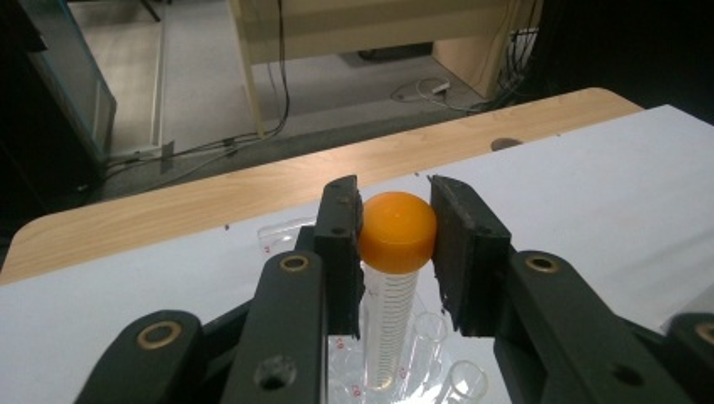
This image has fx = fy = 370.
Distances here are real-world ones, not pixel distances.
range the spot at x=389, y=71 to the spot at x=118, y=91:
1.5 m.
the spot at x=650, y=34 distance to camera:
1.0 m.
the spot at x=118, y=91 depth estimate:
2.0 m.
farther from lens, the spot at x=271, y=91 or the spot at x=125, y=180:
The spot at x=271, y=91.
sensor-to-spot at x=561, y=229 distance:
0.3 m.
